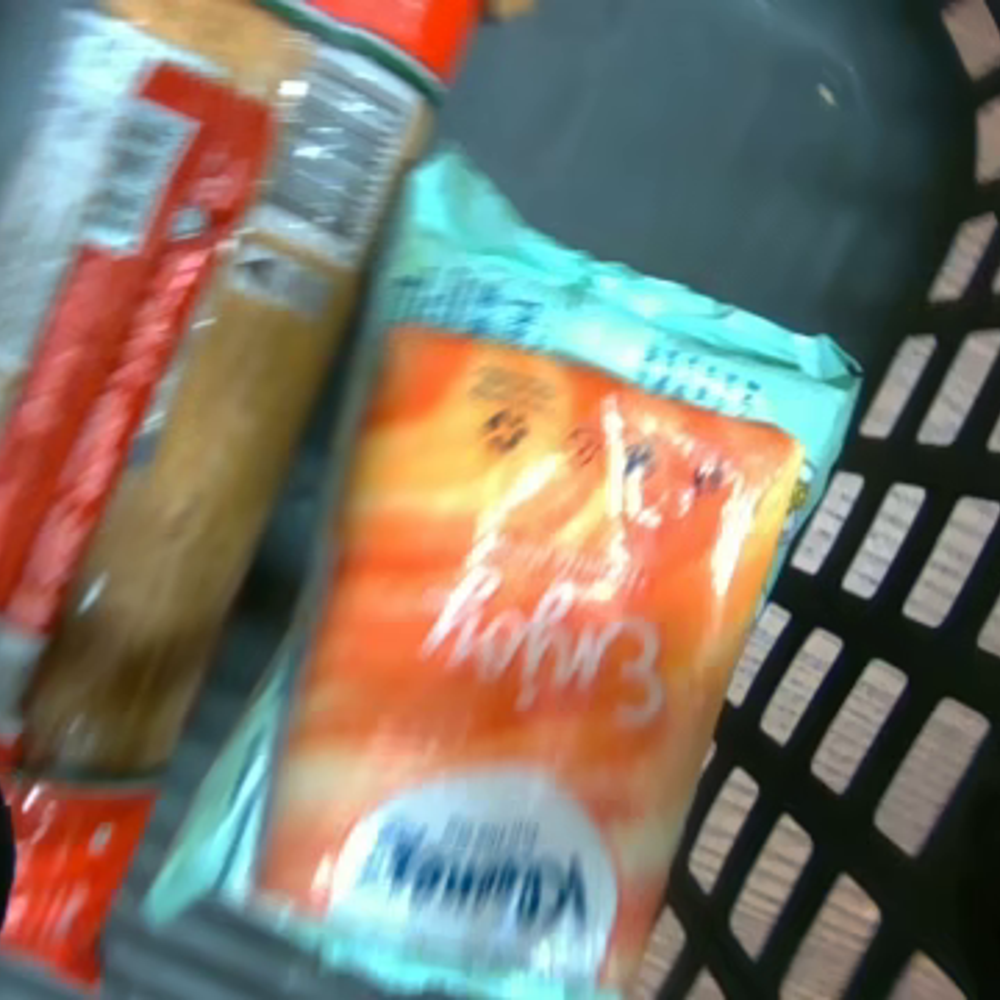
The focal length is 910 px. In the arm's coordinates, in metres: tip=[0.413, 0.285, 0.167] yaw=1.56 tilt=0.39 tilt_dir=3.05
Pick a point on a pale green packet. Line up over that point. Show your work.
Pale green packet: pixel (481, 279)
Going straight down, the gripper lands at: (457, 773)
Offset right in the picture ~ 0.003 m
Offset up in the picture ~ 0.064 m
Picture right, in the arm's axes = (cos(yaw), sin(yaw)) = (cos(1.56), sin(1.56)) = (0.011, 1.000)
Picture up, in the arm's axes = (-sin(yaw), cos(yaw)) = (-1.000, 0.011)
Move = offset right * picture right + offset up * picture up = 0.003 * (0.011, 1.000) + 0.064 * (-1.000, 0.011) = (-0.064, 0.004) m
Target = tip + move = (0.413, 0.285) + (-0.064, 0.004) = (0.349, 0.289) m
Length of the move = sqrt((-0.064)**2 + 0.004**2) = 0.064 m
Already lined up (within 0.02 m)? 0.064 >= 0.02, so no
